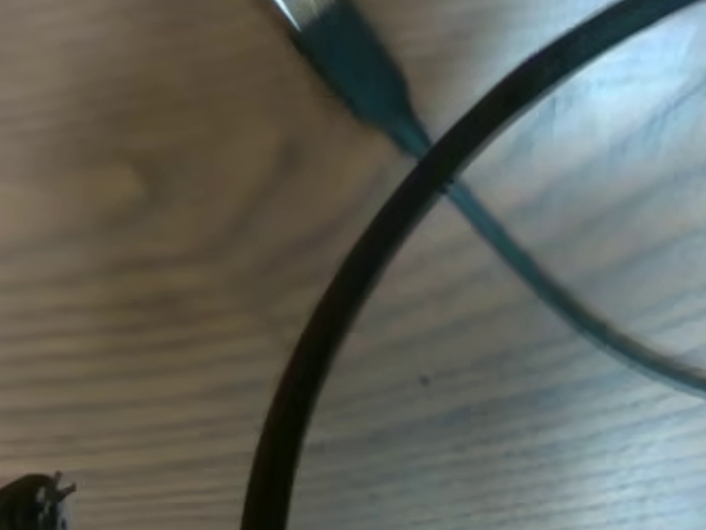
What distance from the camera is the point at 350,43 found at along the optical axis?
0.152 m

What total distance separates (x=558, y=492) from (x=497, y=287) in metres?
0.061

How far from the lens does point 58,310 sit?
185 mm

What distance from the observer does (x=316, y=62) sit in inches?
6.10

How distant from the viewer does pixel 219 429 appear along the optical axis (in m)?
0.189

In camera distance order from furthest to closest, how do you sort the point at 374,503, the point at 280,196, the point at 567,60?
the point at 374,503 → the point at 280,196 → the point at 567,60

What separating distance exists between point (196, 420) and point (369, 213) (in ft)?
0.249

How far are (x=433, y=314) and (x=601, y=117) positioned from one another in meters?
0.060

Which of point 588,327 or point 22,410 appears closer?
point 588,327

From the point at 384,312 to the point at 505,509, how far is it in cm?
6.5

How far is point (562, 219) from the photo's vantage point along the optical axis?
15.7cm

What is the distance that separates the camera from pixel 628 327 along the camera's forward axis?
6.38 inches

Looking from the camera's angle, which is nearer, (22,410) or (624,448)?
(624,448)

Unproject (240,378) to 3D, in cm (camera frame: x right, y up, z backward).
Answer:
(-2.9, -3.0, -18.3)

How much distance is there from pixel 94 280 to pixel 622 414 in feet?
0.455

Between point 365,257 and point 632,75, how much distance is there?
0.239ft

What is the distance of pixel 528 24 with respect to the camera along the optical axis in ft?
0.476

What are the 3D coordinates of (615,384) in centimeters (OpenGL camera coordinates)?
(6.6, -3.0, -16.7)

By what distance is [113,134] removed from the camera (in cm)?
16.8

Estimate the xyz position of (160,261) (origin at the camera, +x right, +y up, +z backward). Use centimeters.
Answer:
(-4.8, 0.1, -17.6)

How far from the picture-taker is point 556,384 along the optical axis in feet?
0.556

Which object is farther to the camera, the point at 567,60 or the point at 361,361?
the point at 361,361

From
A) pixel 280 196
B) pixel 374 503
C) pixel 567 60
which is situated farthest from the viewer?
pixel 374 503
